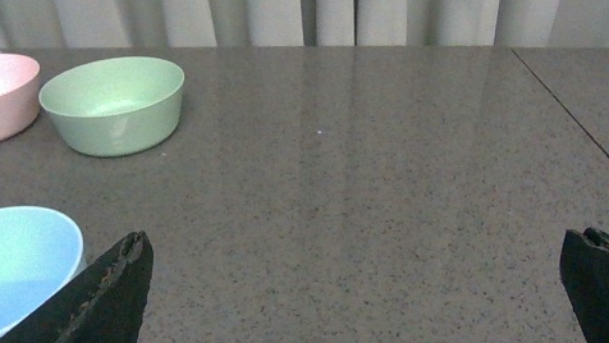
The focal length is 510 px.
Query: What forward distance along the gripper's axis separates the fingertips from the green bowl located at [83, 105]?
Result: About 0.334 m along the axis.
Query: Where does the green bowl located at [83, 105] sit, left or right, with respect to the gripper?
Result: Left, I think.
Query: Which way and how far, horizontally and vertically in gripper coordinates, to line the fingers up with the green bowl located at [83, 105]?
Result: The gripper should go 0.207 m to the left and 0.144 m down.
